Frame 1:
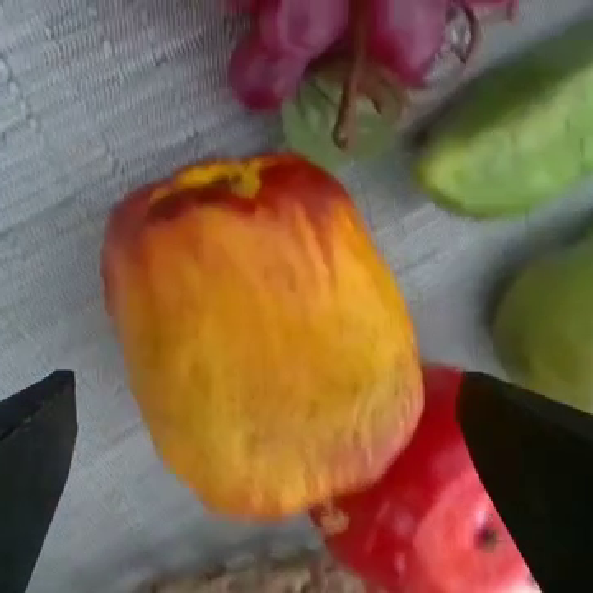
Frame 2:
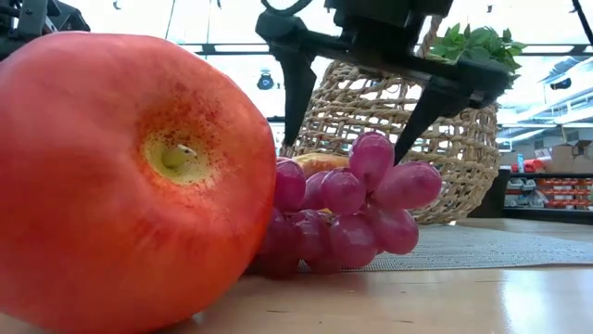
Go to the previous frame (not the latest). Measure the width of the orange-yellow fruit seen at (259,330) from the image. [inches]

About 2.5 inches.

